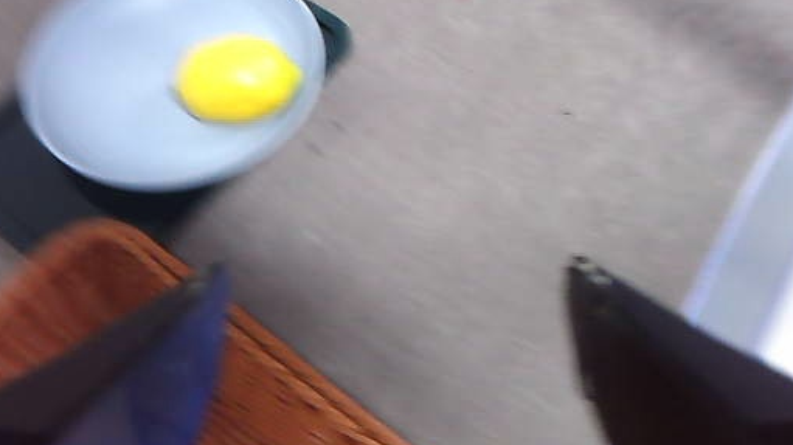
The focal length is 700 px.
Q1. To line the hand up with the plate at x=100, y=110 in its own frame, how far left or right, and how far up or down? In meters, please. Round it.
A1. The sideways and vertical offset from the gripper's axis to the plate at x=100, y=110 is 0.21 m left and 0.08 m down.

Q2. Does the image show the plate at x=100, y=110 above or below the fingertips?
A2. In the image, the plate at x=100, y=110 is above the fingertips.

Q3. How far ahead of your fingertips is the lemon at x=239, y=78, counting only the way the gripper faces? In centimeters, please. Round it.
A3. Around 32 cm forward.

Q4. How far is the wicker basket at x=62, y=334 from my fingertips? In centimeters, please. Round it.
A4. My estimate: 33 cm.

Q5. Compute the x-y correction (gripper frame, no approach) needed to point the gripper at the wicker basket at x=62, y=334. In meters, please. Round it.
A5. Move 0.19 m left and 0.17 m down.

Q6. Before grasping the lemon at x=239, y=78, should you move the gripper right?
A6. No.

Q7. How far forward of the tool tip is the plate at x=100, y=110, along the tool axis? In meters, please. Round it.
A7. Roughly 0.36 m.

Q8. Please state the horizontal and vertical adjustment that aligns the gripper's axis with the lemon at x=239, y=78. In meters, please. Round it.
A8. Move the gripper 0.10 m left and 0.05 m down.

